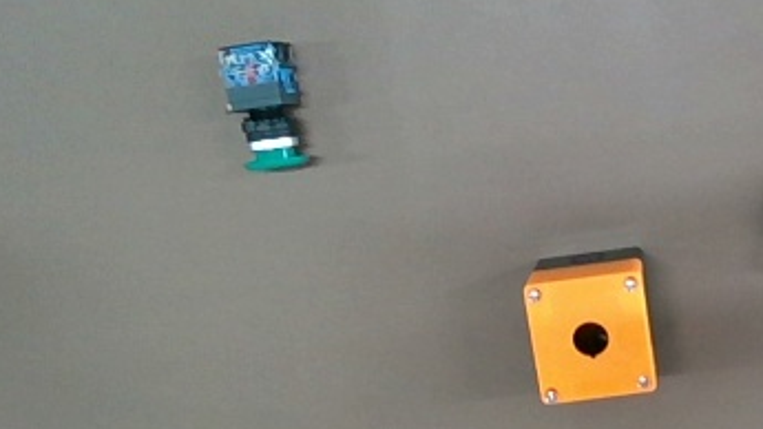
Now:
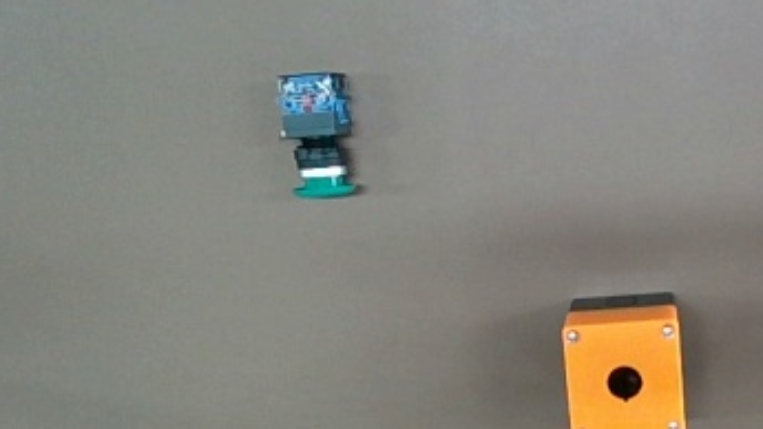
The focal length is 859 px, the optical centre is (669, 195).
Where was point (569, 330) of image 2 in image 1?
[530, 289]
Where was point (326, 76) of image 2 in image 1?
[267, 45]
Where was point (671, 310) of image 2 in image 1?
[635, 263]
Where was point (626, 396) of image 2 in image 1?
[594, 353]
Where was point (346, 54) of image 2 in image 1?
[288, 22]
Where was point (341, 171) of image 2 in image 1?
[292, 142]
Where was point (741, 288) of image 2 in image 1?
[709, 238]
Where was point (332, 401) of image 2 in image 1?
[304, 376]
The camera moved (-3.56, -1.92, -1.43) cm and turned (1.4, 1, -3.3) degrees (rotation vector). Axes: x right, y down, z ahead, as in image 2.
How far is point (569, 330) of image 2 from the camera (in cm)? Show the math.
In image 1: (530, 289)
Lens distortion: small
Corrected for the turn = (530, 289) rotated by (-1.4, -1, 3.3) degrees = (508, 302)
Parallax in x = 508 - 569 = -61 px
Pixels from centre = 508 - 669 = -161 px
Depth = (focal length * move right - pixels from centre * move ahead) / parallax = (859 * (-3.56) - (-161) * (-1.43)) / (-61) = (-3058.04 - 230.23) / (-61) = -3288.27 / (-61) = 53.9 cm
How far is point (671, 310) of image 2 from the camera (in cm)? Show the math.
In image 1: (635, 263)
Lens distortion: small
Corrected for the turn = (635, 263) rotated by (-1.4, -1, 3.3) degrees = (615, 282)
Parallax in x = 615 - 671 = -56 px
Pixels from centre = 615 - 669 = -54 px
Depth = (focal length * move right - pixels from centre * move ahead) / parallax = (859 * (-3.56) - (-54) * (-1.43)) / (-56) = (-3058.04 - 77.22) / (-56) = -3135.26 / (-56) = 56.0 cm
